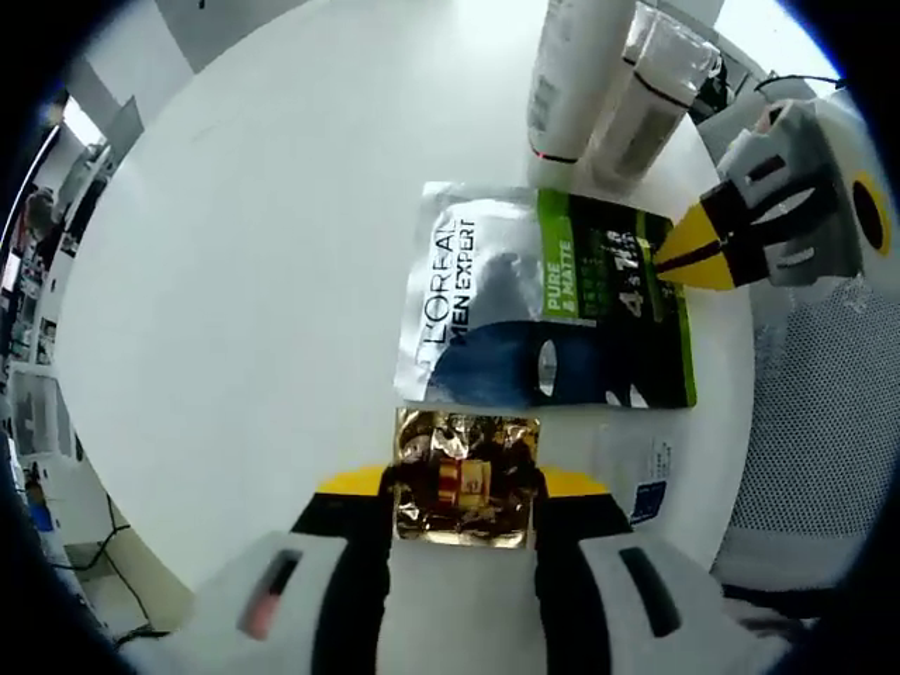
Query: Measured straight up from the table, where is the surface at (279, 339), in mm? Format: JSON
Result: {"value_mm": 0}
